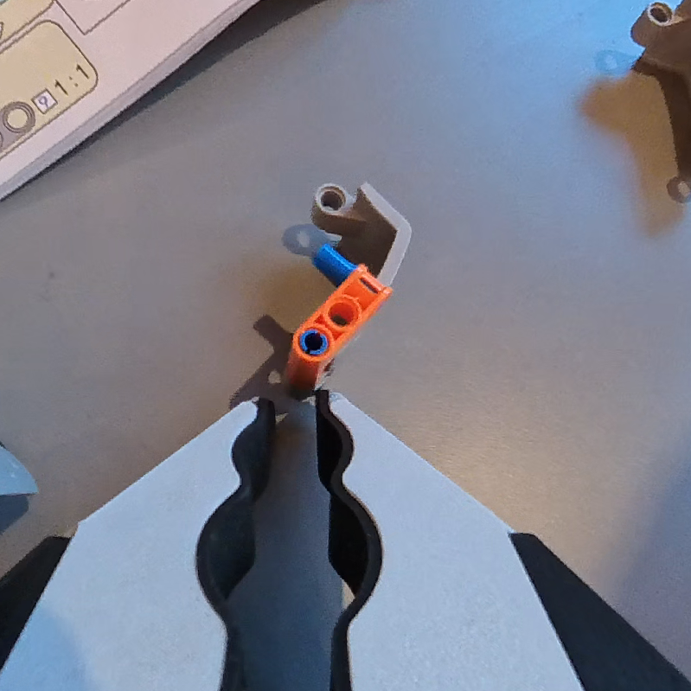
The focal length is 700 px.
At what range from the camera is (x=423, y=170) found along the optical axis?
18.6 cm

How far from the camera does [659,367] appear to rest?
179mm

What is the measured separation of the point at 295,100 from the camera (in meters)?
0.187

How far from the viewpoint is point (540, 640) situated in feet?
0.250

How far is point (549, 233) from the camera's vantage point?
0.613ft

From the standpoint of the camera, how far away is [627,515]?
163 mm

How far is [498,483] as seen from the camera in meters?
0.160
